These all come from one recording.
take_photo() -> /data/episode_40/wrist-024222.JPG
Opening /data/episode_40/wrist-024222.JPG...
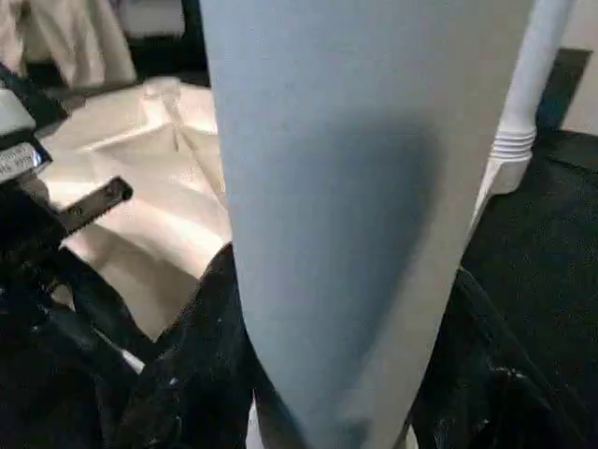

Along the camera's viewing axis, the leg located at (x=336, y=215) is 5 cm out.
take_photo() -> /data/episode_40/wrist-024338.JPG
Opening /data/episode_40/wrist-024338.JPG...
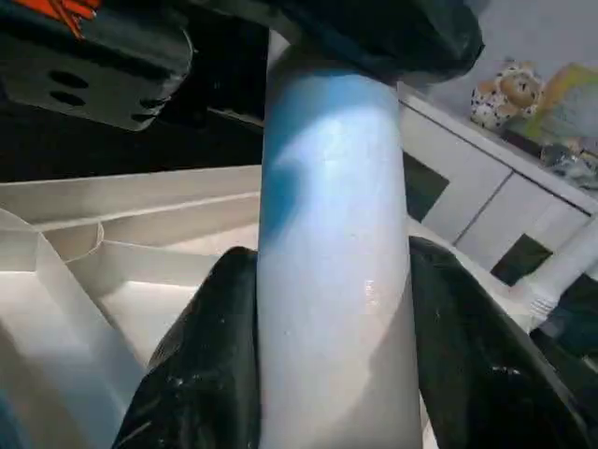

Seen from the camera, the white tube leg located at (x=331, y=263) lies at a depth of 8 cm.
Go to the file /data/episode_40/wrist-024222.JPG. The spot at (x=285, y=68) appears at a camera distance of 4 cm.
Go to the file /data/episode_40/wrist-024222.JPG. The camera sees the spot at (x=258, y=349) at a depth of 7 cm.
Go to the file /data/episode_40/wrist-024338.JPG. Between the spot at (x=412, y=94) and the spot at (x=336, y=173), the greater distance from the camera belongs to the spot at (x=412, y=94).
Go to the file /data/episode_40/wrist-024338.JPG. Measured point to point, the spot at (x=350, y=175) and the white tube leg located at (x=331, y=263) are 2 cm apart.
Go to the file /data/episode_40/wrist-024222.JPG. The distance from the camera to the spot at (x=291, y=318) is 6 cm.
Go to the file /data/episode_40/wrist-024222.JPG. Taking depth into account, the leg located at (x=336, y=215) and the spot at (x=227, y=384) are 4 cm apart.
